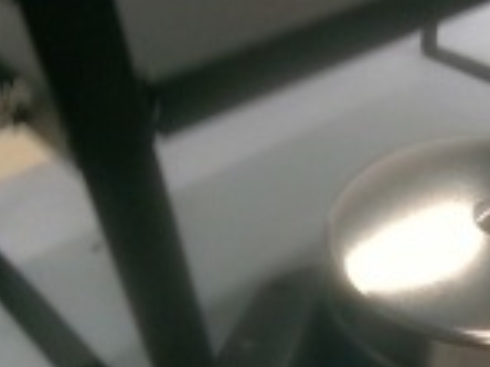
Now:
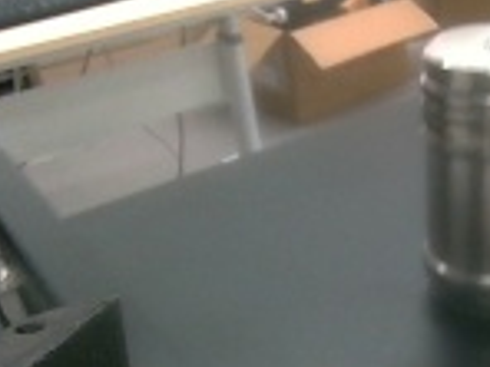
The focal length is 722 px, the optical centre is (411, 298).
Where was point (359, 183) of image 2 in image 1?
out of view
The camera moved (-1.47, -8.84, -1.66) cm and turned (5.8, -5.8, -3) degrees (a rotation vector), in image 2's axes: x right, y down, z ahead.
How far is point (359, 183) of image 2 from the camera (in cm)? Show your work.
In image 1: out of view, so can't triangulate
Depth ≈ 29.7 cm
